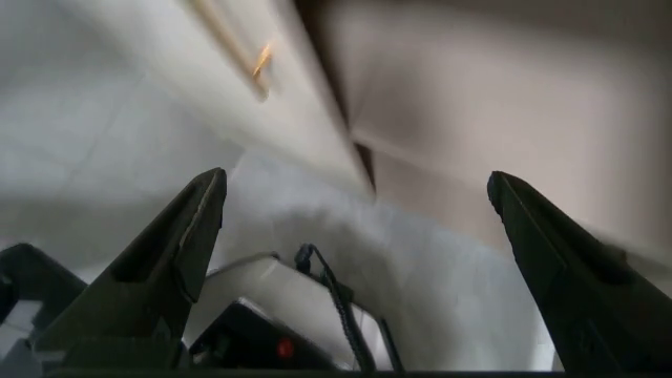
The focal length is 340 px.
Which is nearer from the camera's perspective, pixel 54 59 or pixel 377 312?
pixel 54 59

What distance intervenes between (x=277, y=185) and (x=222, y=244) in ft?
0.728

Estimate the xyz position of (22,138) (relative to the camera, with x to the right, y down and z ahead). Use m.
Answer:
(-0.450, -0.071, 0.490)

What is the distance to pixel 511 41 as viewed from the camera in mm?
443

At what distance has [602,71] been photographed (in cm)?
40.2

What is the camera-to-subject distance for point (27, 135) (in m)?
0.493

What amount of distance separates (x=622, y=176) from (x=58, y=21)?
0.720 metres

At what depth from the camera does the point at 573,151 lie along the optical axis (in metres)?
0.382

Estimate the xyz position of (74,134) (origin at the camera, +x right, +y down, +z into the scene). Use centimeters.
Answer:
(-41.8, -8.4, 54.5)

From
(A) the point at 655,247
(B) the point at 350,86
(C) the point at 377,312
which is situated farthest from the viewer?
(C) the point at 377,312

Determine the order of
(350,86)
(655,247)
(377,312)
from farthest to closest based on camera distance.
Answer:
(377,312) → (350,86) → (655,247)

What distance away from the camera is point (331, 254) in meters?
0.829

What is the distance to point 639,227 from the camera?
344 mm

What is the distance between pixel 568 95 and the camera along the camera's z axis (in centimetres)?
40.4

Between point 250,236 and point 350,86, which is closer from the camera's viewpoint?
point 350,86

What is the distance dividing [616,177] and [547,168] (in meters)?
0.065

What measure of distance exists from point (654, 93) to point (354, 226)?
1.903ft

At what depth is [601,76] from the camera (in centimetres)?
40.1

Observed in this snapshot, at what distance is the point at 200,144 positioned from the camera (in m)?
0.778

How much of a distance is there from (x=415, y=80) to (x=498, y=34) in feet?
0.401

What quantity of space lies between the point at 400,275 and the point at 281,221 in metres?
0.327

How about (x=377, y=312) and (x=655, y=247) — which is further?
(x=377, y=312)

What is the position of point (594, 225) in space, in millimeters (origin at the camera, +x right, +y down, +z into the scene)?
(268, 39, 355)
